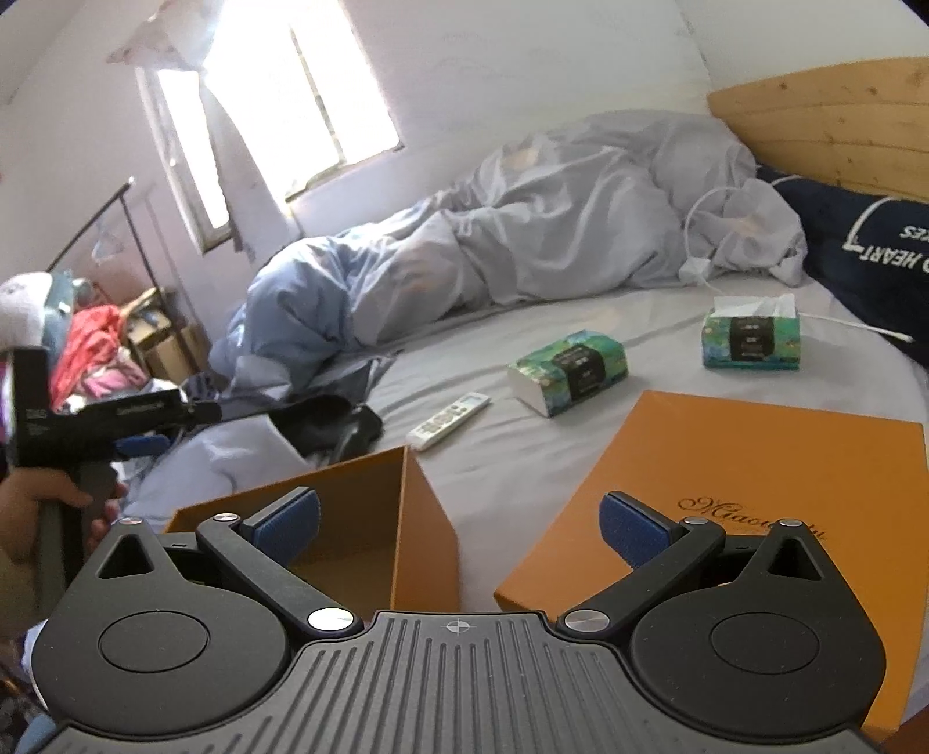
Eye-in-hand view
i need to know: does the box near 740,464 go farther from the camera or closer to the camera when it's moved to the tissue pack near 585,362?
farther
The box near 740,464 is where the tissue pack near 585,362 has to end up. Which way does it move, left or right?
right
